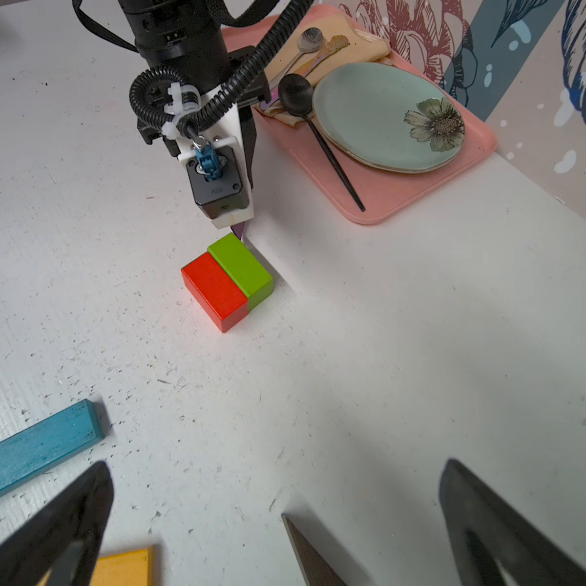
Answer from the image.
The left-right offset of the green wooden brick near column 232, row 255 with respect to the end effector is 4.3cm left.
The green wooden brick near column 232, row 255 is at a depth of 29.7cm.
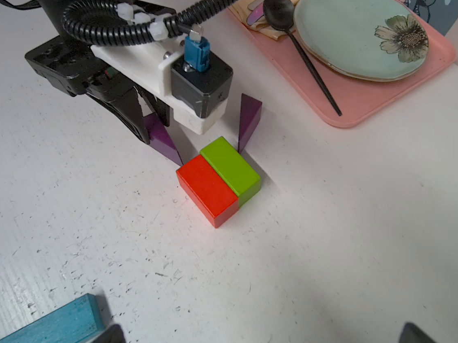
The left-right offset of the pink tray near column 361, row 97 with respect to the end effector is 12.7cm right.
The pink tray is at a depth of 36.4cm.
